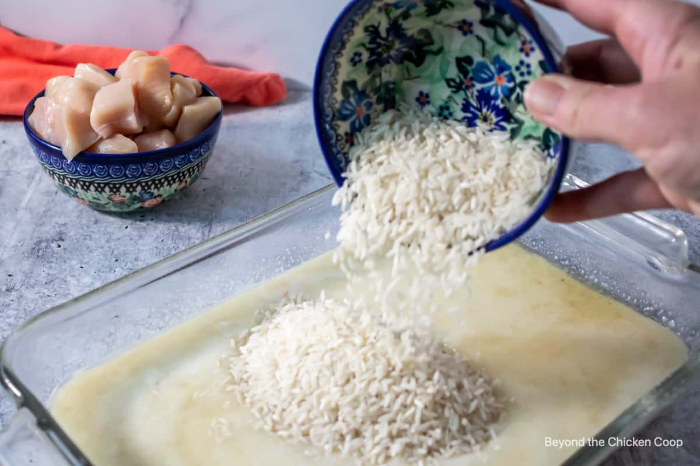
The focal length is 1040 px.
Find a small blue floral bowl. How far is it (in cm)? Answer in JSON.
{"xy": [126, 168], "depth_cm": 62.8}
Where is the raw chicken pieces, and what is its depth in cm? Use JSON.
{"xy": [122, 108], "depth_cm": 62.5}
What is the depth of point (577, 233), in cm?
63.5
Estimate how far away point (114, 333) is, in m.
0.56
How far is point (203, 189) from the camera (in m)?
0.71
